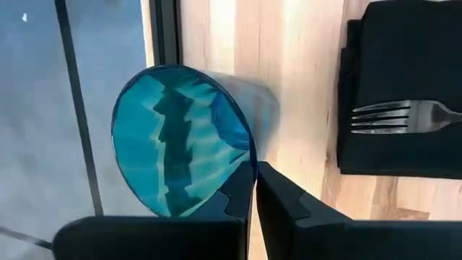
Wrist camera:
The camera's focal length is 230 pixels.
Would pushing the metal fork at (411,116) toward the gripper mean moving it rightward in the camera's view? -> No.
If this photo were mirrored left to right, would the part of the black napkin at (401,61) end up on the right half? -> No.
